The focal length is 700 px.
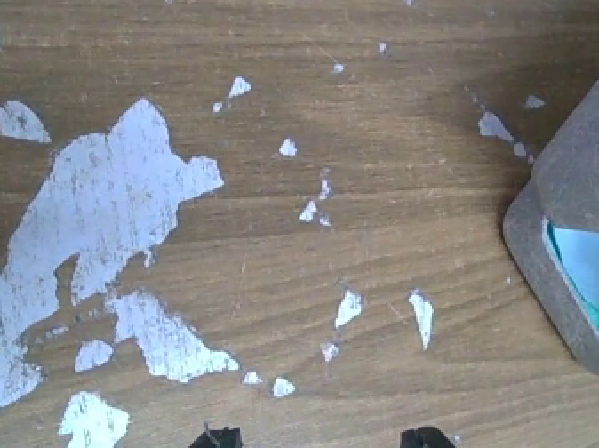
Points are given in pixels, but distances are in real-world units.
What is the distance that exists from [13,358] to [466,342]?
11.6 centimetres

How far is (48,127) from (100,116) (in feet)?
0.034

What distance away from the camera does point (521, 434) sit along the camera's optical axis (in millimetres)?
202

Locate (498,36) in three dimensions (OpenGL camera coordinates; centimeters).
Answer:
(5.7, 5.4, -19.9)

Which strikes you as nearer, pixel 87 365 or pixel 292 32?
pixel 87 365

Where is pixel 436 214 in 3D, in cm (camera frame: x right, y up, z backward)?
(3.7, 0.3, -18.6)

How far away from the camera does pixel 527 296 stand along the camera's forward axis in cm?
20.4

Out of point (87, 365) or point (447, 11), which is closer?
point (87, 365)

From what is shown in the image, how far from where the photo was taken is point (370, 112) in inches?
6.93

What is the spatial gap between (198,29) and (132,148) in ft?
0.101

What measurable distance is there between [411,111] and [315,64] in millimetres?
31

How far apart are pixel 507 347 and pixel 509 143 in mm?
59

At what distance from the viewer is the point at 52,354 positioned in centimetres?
13.7

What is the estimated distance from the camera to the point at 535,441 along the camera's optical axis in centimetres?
20.5

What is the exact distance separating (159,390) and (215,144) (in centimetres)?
5.4

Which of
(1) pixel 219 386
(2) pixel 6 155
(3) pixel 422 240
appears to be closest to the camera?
(2) pixel 6 155

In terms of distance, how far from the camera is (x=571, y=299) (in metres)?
0.193

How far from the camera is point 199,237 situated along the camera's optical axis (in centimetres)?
15.3

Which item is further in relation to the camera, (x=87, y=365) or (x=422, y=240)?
(x=422, y=240)

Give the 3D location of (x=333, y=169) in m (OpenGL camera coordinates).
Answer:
(0.008, 0.013, -0.170)

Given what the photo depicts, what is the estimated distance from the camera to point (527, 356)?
203mm

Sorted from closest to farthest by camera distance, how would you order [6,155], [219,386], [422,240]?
[6,155] → [219,386] → [422,240]

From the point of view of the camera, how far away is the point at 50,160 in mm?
137
